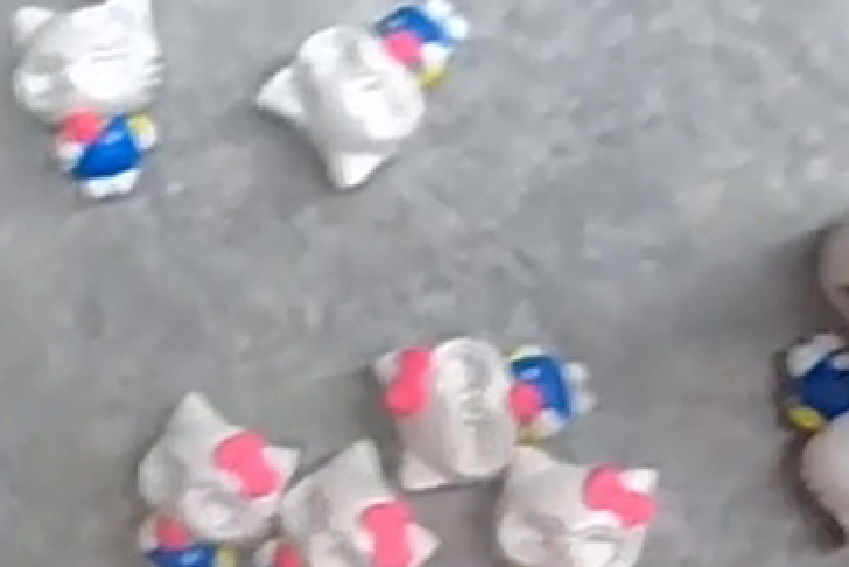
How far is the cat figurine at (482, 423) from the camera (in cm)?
32.4
